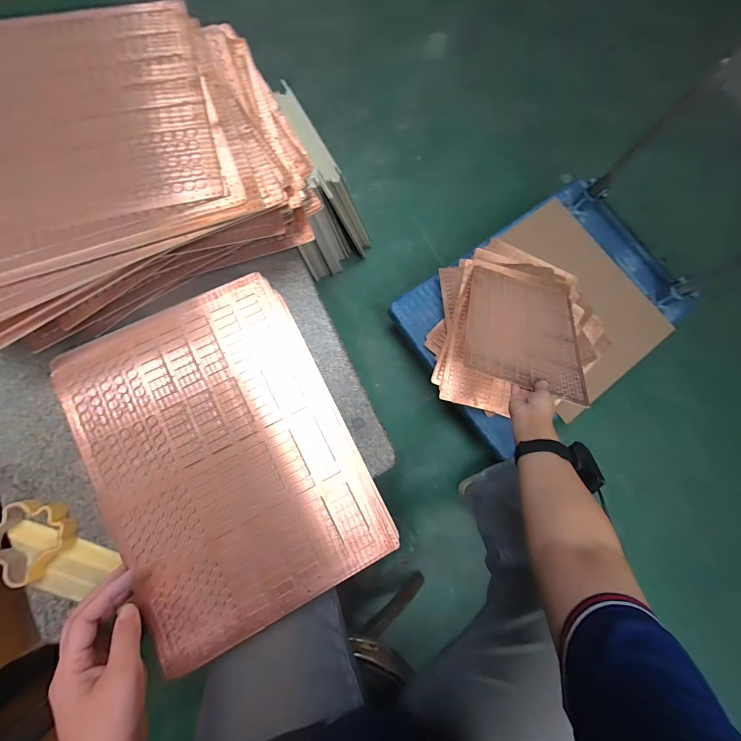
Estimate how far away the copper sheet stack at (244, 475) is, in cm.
36.1
